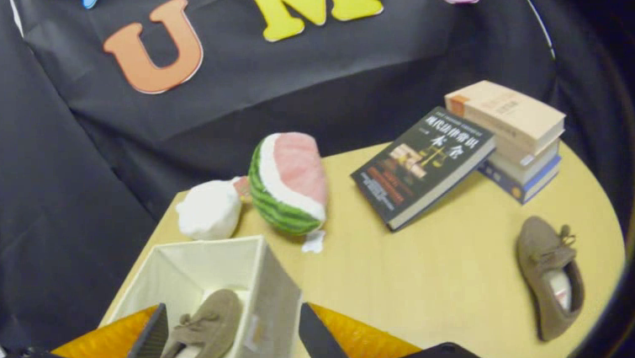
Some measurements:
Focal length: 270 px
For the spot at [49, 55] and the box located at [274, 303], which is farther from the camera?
The spot at [49, 55].
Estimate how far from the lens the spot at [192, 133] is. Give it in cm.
81.2cm.
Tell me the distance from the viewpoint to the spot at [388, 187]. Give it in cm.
50.6cm.
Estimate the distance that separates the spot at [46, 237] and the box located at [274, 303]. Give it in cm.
87.7cm.
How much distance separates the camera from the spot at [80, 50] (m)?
0.578m.
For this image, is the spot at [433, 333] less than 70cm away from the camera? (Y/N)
Y.
